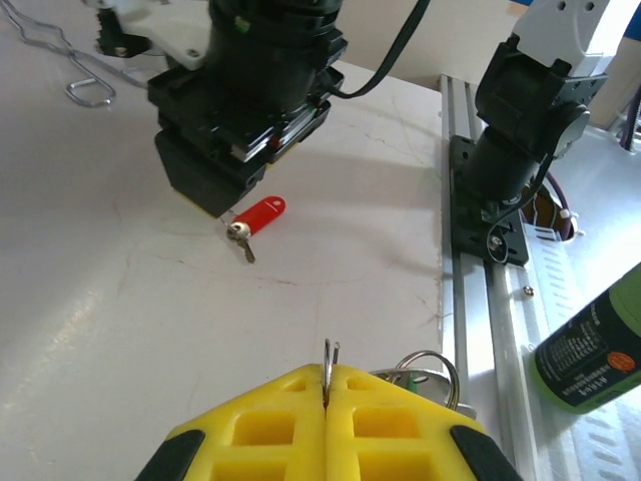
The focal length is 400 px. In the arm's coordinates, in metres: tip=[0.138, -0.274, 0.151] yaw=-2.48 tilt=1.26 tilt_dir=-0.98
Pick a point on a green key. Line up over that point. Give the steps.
Green key: at (406, 379)
Going straight down, the gripper lands: below the picture
Error right in the picture: about 0.075 m
Error up in the picture: about 0.069 m
Picture right, in the arm's axes = (cos(yaw), sin(yaw)) = (cos(-2.48), sin(-2.48)) = (-0.789, -0.614)
Picture up, in the arm's axes = (-sin(yaw), cos(yaw)) = (0.614, -0.789)
Move = error right * picture right + error up * picture up = 0.075 * (-0.789, -0.614) + 0.069 * (0.614, -0.789) = (-0.017, -0.100) m
Target = tip + move = (0.138, -0.274) + (-0.017, -0.100) = (0.121, -0.374) m
Distance to move = sqrt((-0.017)^2 + (-0.100)^2) = 0.101 m
Lined up to begin with (within 0.02 m)? 0.101 >= 0.02, so no
